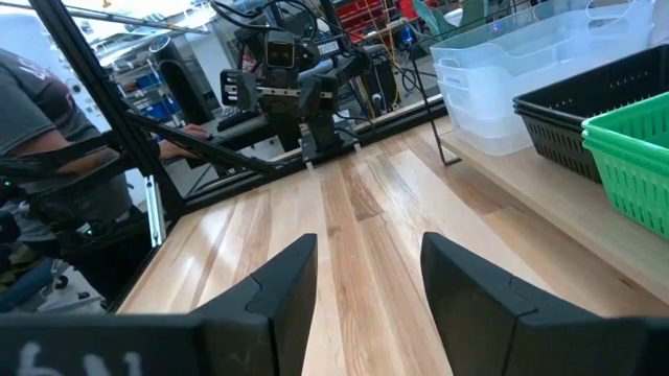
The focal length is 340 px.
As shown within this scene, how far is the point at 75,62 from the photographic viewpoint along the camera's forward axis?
48.9 centimetres

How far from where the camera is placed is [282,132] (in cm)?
78.2

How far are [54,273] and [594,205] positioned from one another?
264.4 cm

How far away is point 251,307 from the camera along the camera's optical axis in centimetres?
6.1

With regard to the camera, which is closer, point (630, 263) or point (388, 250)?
point (630, 263)

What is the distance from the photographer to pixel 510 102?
15.08 inches

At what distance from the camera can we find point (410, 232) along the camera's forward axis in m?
0.399

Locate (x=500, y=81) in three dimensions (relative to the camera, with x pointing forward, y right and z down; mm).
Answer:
(371, 181, -118)

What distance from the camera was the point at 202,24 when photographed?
8.829 feet

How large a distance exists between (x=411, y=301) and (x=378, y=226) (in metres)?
0.143

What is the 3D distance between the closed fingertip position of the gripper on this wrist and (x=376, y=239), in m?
0.307

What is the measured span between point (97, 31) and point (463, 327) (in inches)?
123.97

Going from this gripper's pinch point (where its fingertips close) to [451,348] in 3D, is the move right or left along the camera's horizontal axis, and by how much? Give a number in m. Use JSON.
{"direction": "right", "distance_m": 0.019}

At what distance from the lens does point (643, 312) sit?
8.69 inches

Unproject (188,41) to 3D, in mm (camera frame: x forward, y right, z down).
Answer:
(2752, -1192, -1207)

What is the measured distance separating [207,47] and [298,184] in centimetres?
259.9

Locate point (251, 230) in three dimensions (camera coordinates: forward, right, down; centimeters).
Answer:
(57.4, -14.1, 6.9)

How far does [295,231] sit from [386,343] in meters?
0.263

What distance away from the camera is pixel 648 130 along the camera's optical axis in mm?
249

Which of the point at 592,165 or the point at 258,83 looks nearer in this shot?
the point at 592,165

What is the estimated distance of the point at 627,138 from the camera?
0.202m

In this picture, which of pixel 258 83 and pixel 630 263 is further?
pixel 258 83

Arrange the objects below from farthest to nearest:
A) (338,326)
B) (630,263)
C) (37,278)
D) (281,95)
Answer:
1. (37,278)
2. (281,95)
3. (338,326)
4. (630,263)

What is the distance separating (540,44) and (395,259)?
320mm

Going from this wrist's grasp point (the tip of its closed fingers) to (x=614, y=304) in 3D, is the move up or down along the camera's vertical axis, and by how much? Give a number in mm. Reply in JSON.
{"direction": "down", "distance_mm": 61}

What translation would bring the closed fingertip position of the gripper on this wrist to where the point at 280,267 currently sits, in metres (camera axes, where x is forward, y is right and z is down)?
(-0.030, -0.023, 0.000)

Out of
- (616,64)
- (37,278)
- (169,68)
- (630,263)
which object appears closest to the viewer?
(630,263)
